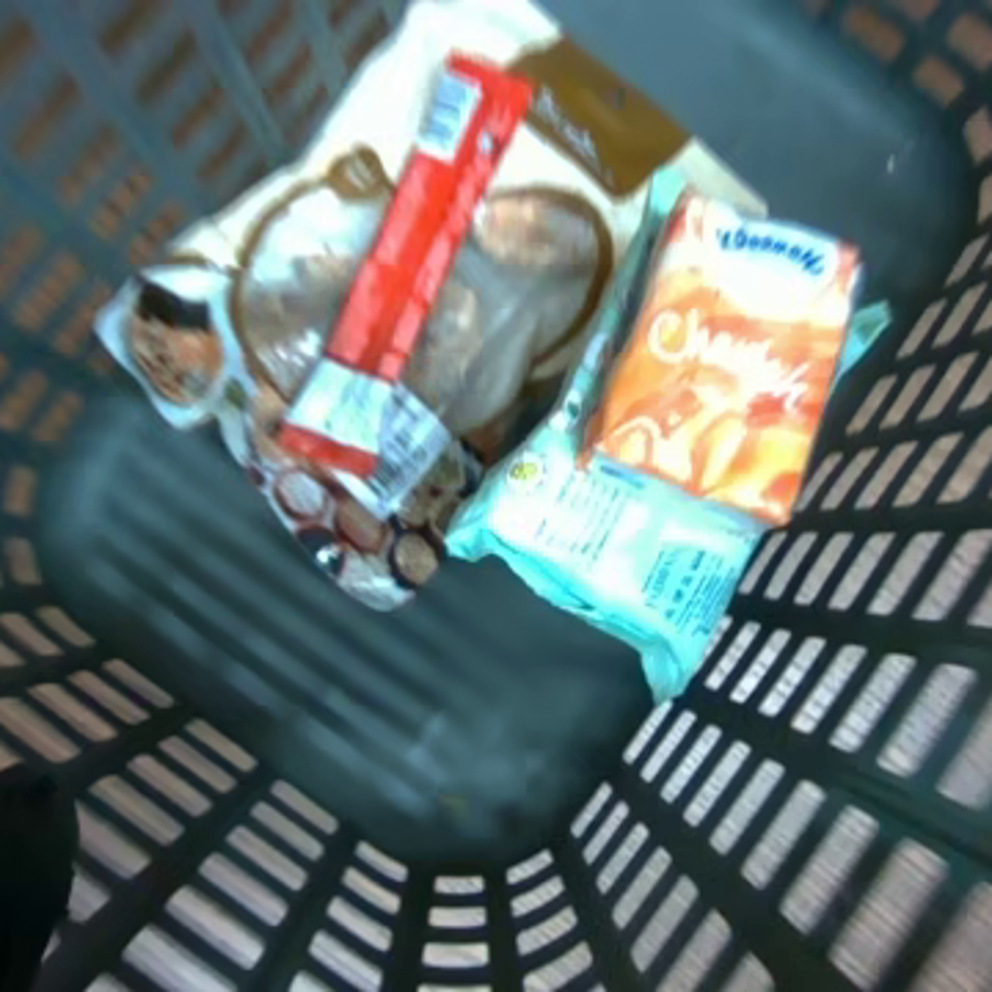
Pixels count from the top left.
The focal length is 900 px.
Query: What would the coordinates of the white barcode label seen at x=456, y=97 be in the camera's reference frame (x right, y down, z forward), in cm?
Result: (-2.6, -14.2, 31.7)
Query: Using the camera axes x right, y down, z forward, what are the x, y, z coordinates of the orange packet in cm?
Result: (4.4, -2.3, 21.6)
